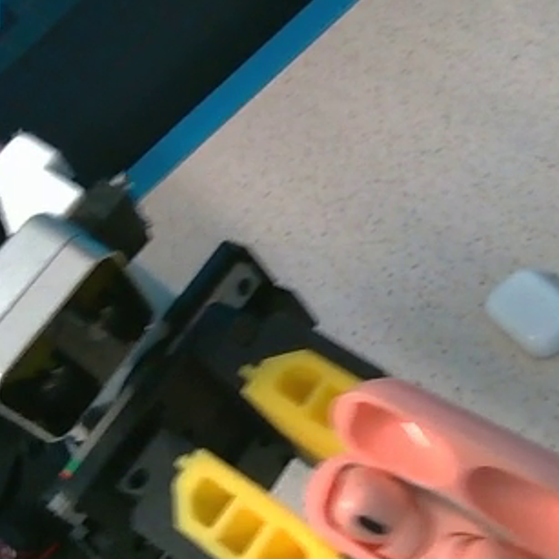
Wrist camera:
What distance separates the salmon-pink charging case at pixel [463, 516] from the camera? 14.8 cm
Longest visible extent of the pink earbud at pixel [376, 508]? 2.1 cm
Give your best guess for how wide the pink earbud at pixel [376, 508] is. 1.5 cm
What is the Euclidean distance between the salmon-pink charging case at pixel [463, 516] and the pink earbud at pixel [376, 508]? 1.8 cm
What is the depth value of the pink earbud at pixel [376, 508]? 15.2 cm
